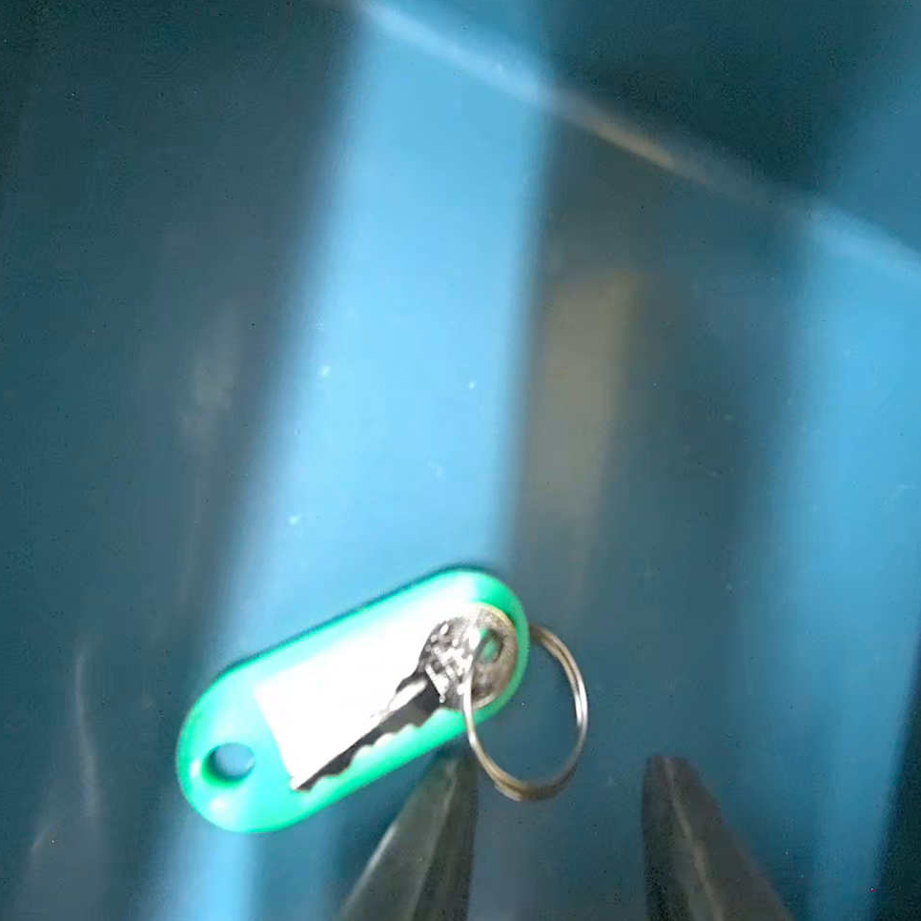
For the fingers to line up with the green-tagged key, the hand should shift 3 cm to the left.
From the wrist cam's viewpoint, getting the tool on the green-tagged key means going up.
